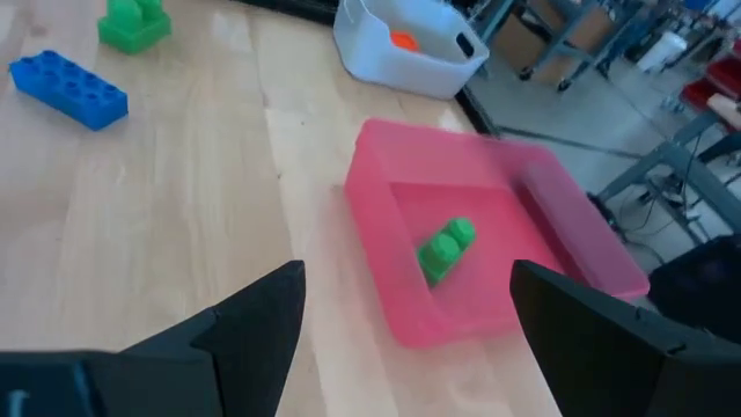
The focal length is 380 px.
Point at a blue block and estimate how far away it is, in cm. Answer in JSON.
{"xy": [50, 77], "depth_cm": 25.5}
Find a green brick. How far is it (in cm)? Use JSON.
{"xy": [134, 24], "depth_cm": 31.8}
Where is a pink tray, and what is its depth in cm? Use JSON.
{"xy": [431, 175], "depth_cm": 38.3}
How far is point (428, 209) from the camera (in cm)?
36.9
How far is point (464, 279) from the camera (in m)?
0.330
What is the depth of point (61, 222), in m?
0.221
